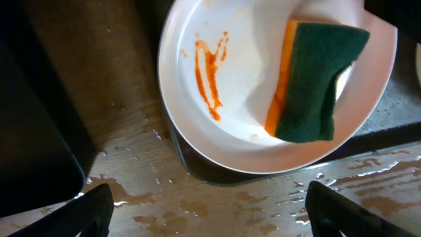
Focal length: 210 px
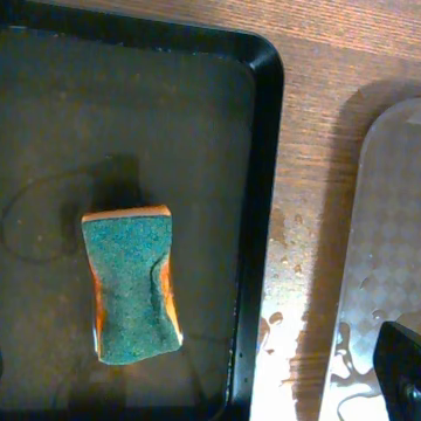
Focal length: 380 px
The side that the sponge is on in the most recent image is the left.
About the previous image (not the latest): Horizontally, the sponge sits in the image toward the right.
